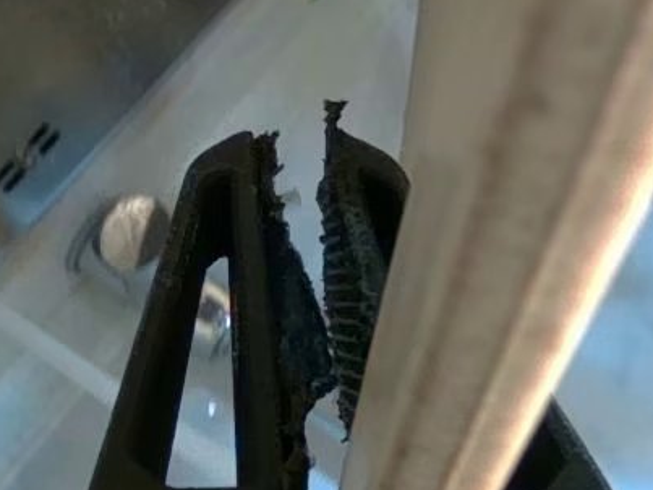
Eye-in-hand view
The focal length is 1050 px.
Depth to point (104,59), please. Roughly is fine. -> About 65 cm.
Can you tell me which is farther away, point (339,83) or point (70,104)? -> Point (339,83).
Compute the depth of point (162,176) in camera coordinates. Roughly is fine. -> About 68 cm.
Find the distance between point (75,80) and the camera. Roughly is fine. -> About 64 cm.
